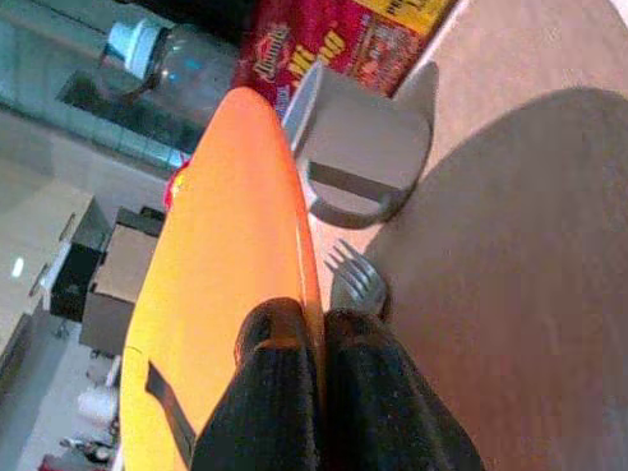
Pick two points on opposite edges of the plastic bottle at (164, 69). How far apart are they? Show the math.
Real size ≈ 8.2 cm
Opposite edges: (151, 97), (186, 25)
Size in pixels = √((186 − 151)² + (97 − 25)²) = 80 px
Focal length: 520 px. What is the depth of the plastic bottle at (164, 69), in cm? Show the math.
Depth = focal length × real size ÷ size in pixels = 520 × 8.2 ÷ 80 = 53.3 cm
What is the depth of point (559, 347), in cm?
15.6
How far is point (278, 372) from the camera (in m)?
0.067
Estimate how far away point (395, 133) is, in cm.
29.4
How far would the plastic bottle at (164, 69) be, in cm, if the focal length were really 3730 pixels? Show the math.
Depth = focal length × real size ÷ size in pixels = 3730 × 8.2 ÷ 80 = 382.3 cm
